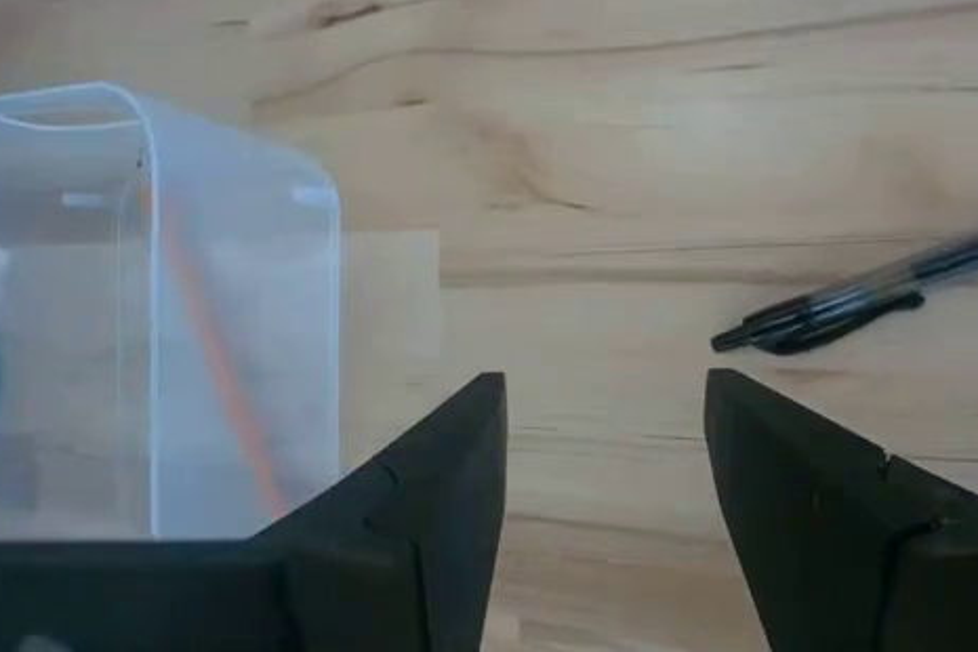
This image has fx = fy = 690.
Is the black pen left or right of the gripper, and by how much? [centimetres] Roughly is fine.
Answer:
6 cm right
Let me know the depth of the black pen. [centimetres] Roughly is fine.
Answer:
Approximately 19 cm
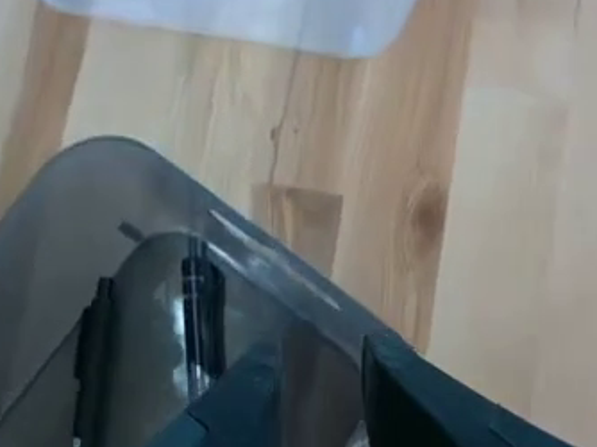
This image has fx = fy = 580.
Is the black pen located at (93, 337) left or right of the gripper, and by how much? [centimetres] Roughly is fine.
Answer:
8 cm left
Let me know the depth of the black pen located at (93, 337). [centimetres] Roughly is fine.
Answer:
Approximately 24 cm
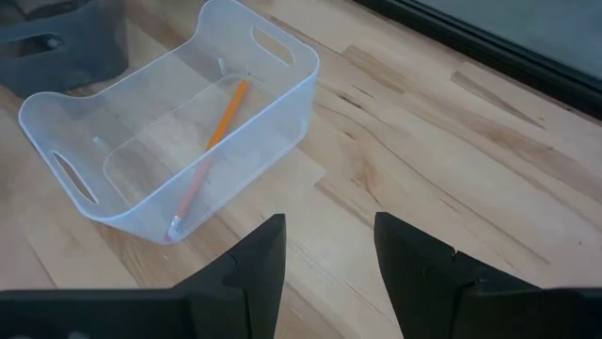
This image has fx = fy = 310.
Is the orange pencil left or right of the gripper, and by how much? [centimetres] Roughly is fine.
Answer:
8 cm left
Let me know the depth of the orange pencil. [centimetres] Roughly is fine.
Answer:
Approximately 31 cm
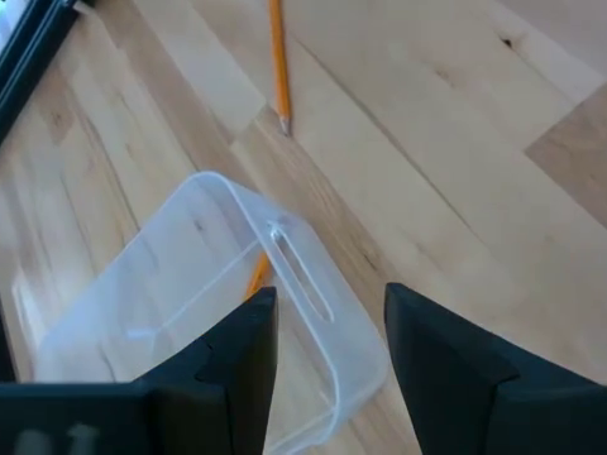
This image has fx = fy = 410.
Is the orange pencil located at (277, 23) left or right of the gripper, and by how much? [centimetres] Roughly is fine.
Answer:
2 cm left
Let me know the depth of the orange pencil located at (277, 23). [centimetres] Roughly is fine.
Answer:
Approximately 30 cm
